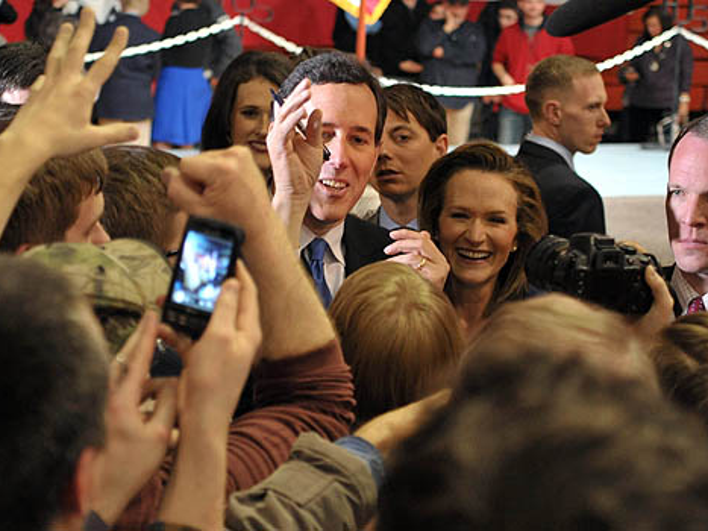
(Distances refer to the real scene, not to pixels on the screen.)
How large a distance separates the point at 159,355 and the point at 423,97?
7.15 ft

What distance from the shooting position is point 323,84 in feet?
9.01

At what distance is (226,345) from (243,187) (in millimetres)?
249

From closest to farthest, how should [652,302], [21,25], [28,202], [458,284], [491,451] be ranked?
[491,451]
[28,202]
[652,302]
[458,284]
[21,25]

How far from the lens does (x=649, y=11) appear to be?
9.46 meters

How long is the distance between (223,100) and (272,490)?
2146 millimetres

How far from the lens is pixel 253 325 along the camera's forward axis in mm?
1145

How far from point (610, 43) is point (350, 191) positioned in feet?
29.6

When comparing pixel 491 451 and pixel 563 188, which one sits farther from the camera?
pixel 563 188

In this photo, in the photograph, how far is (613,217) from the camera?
5.90 m

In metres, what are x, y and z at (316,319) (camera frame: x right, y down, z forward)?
(-0.04, 0.06, 1.32)

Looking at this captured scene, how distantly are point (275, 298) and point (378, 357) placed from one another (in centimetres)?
32

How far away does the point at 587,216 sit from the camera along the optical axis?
3.72m

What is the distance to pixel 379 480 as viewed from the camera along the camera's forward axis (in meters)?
1.24

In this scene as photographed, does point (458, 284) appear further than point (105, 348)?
Yes

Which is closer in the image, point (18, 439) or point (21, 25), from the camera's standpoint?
point (18, 439)

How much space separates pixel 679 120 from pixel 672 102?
162 mm

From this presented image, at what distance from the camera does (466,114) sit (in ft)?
28.0

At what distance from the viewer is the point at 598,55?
36.3 feet

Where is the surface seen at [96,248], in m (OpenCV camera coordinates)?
(-0.30, -0.02, 1.29)

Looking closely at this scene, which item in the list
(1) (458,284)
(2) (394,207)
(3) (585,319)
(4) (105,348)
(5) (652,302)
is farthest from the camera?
(2) (394,207)

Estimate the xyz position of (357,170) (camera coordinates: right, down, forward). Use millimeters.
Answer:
(7, -230, 2701)

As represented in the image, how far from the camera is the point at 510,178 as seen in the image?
277 cm
